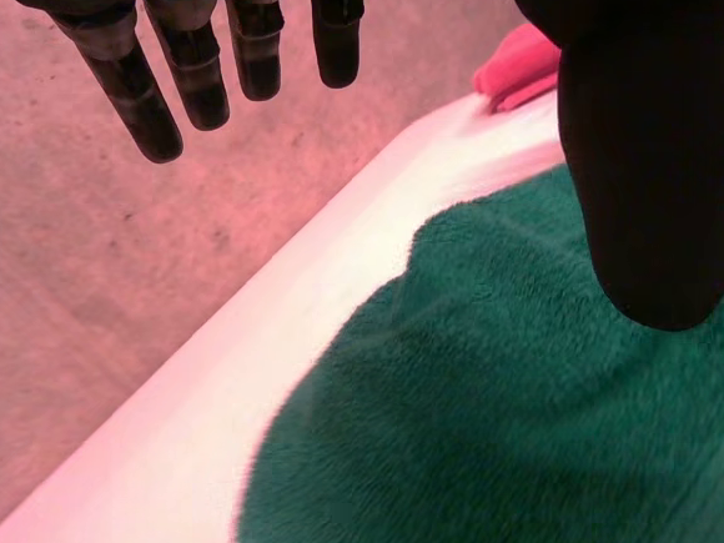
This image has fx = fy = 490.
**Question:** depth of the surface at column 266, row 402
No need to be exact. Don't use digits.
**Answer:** thirty-seven centimetres

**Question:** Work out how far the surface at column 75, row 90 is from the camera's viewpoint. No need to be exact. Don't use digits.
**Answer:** fifty-eight centimetres

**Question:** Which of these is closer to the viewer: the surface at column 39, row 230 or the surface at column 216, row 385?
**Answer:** the surface at column 216, row 385

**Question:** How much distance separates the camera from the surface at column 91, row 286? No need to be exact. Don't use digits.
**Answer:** fifty-seven centimetres

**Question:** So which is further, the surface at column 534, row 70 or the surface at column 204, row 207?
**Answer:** the surface at column 204, row 207

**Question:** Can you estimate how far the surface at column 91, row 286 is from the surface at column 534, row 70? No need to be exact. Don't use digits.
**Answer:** fifty-seven centimetres

